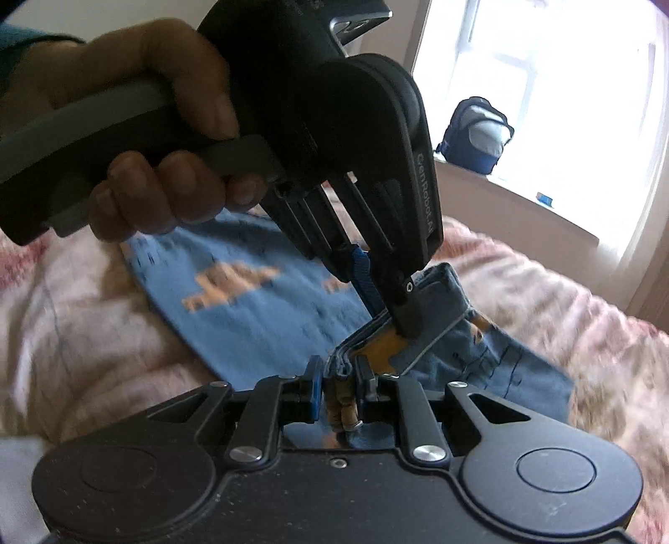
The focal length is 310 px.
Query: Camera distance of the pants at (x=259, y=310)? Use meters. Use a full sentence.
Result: The estimated depth of the pants at (x=259, y=310) from the camera is 0.243 meters.
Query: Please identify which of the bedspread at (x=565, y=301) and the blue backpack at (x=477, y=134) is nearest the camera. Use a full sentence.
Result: Of the bedspread at (x=565, y=301) and the blue backpack at (x=477, y=134), the shallower in depth is the bedspread.
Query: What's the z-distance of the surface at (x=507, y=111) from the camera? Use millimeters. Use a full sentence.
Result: The distance from the camera to the surface at (x=507, y=111) is 1715 millimeters.
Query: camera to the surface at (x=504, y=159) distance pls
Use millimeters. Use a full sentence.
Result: The estimated depth of the surface at (x=504, y=159) from the camera is 1823 millimeters.
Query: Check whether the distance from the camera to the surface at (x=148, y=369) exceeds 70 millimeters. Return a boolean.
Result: True
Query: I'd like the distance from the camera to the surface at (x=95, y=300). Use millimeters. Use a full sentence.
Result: The range from the camera to the surface at (x=95, y=300) is 209 millimeters.
